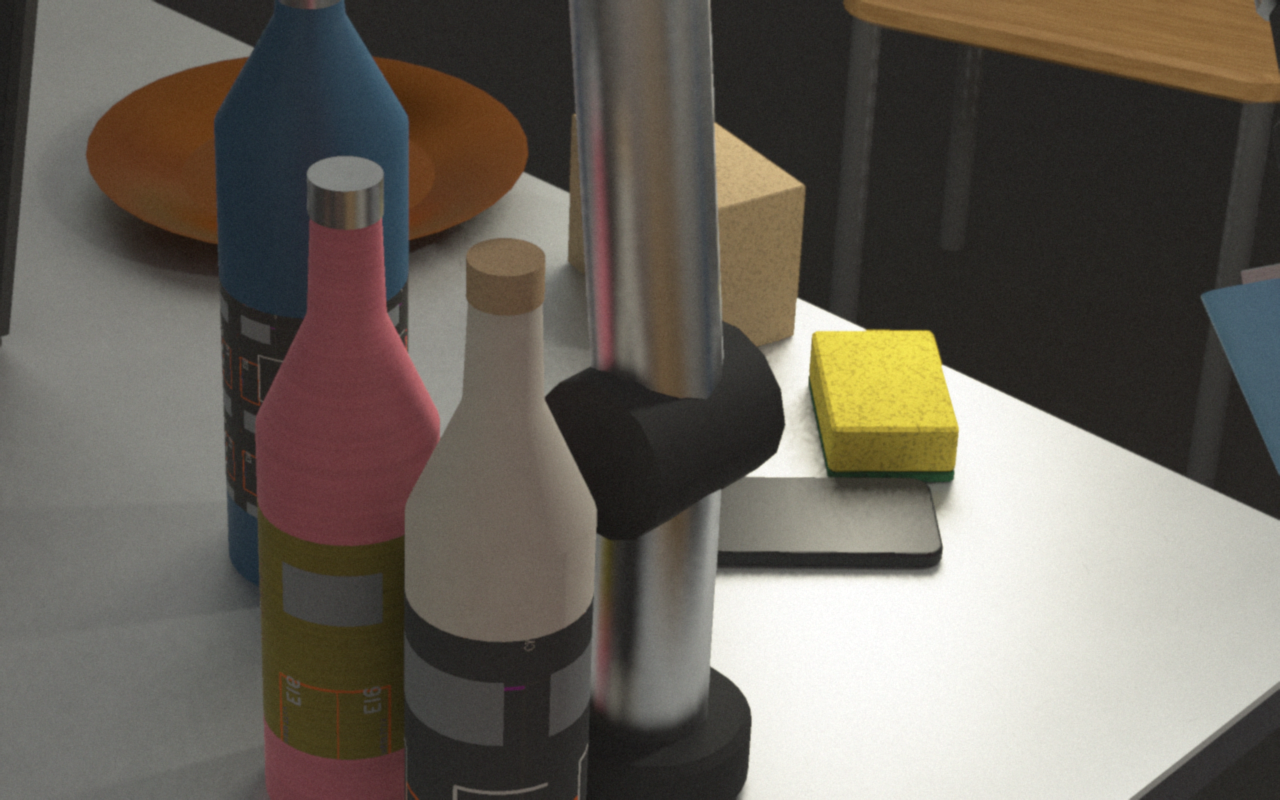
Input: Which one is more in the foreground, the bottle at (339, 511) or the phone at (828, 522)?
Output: That would be the bottle.
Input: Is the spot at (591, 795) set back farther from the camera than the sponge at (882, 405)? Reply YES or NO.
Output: NO
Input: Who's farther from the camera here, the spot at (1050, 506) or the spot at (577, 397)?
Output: I'd go with the spot at (1050, 506).
